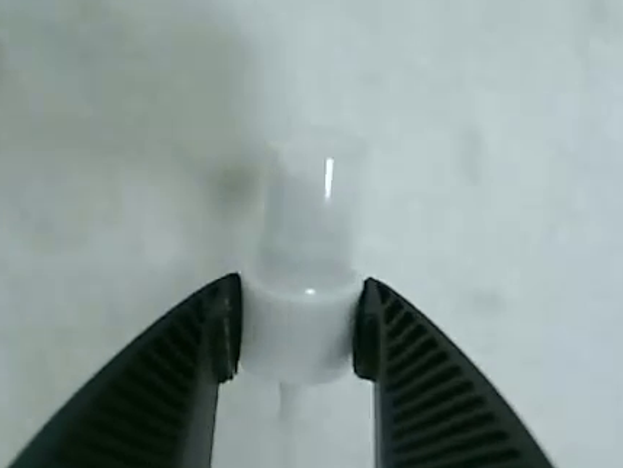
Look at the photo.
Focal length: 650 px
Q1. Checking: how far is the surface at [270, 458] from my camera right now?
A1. roughly 19.6 cm

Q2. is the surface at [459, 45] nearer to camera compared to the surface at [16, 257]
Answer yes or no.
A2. yes

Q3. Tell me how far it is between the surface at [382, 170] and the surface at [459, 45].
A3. roughly 3.3 cm

